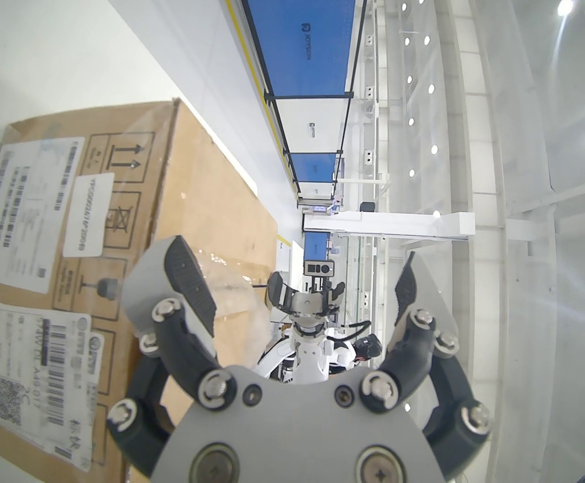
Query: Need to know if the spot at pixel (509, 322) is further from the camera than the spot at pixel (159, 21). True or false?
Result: True.
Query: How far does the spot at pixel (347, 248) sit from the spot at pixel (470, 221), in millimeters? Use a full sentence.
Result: The real-world distance between the spot at pixel (470, 221) and the spot at pixel (347, 248) is approximately 3151 mm.
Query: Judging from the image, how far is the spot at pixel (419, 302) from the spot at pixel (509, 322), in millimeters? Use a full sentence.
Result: In the real scene, the spot at pixel (419, 302) and the spot at pixel (509, 322) are separated by 5845 mm, point to point.
